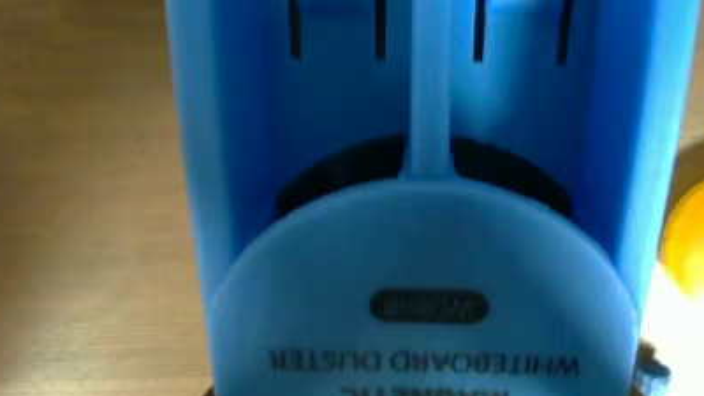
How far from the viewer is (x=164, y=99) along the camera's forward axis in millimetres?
198

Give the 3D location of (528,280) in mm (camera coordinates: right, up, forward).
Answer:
(20, -9, 61)

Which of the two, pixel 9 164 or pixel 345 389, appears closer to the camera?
pixel 345 389

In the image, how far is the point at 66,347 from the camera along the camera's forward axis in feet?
0.774

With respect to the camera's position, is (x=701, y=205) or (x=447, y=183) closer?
(x=447, y=183)

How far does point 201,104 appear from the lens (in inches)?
2.64

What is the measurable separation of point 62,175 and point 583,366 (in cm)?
19.6

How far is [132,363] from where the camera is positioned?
0.236 m

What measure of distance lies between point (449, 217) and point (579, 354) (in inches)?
0.89

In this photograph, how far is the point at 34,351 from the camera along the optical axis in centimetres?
23.8

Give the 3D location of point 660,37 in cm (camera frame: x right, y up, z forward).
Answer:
(3.4, 1.8, 5.8)

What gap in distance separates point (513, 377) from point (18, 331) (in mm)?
225

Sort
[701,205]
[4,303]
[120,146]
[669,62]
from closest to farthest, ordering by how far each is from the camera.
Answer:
[669,62] < [701,205] < [120,146] < [4,303]

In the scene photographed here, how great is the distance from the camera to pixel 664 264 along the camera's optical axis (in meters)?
0.200

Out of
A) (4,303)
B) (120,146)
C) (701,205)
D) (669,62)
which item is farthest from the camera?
(4,303)

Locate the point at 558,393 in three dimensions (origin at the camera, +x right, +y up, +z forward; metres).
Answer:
(0.024, -0.023, 0.065)

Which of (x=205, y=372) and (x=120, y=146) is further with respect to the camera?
(x=205, y=372)

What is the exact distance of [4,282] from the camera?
0.228m

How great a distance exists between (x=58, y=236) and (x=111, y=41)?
7.5cm

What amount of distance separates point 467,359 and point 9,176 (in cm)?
19.9

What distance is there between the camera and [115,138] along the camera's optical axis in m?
0.204

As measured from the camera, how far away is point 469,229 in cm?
6.0

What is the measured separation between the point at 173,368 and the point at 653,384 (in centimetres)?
18.7
